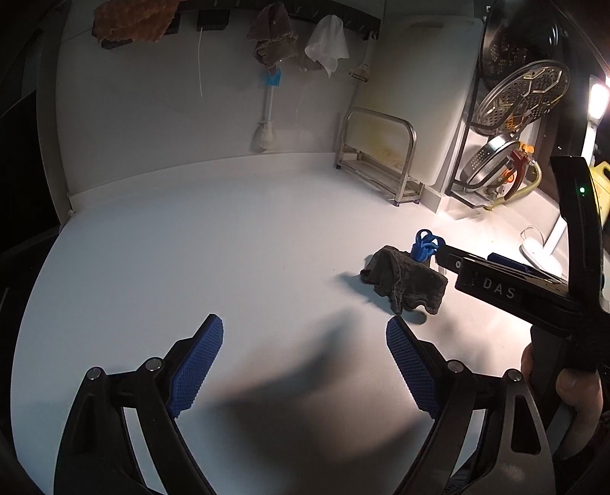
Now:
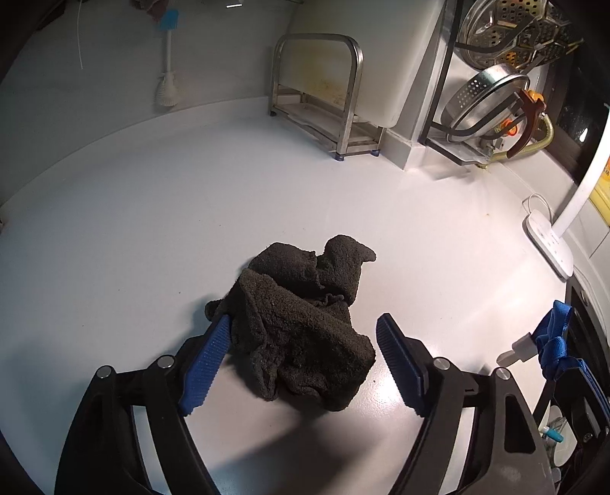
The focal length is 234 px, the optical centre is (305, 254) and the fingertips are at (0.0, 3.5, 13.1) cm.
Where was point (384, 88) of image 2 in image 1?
[428, 160]
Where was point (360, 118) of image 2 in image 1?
[411, 178]
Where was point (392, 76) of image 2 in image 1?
[434, 152]
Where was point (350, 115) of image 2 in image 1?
[406, 176]
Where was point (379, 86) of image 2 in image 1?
[425, 158]
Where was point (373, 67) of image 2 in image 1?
[419, 142]
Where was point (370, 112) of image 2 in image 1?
[417, 174]
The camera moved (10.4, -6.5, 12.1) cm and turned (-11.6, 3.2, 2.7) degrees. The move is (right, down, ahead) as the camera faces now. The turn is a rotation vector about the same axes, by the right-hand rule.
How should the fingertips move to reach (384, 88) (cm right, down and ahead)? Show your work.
Same point in image 1: (428, 160)
Lens distortion: too large to triangulate
Depth ≈ 19.3 cm
Right of the camera ≈ 8.4 cm
Down from the camera ≈ -17.8 cm
Offset = (right, down, depth) − fingertips = (8.4, -17.8, 19.3) − (0.0, 3.5, 13.1) = (8.4, -21.3, 6.2) cm
Between the fingers? no
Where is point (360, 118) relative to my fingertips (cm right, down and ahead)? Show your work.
Same point in image 1: (411, 178)
Lens distortion: too large to triangulate
Depth ≈ 24.6 cm
Right of the camera ≈ 6.7 cm
Down from the camera ≈ -16.7 cm
Offset = (right, down, depth) − fingertips = (6.7, -16.7, 24.6) − (0.0, 3.5, 13.1) = (6.7, -20.2, 11.5) cm
Between the fingers? no
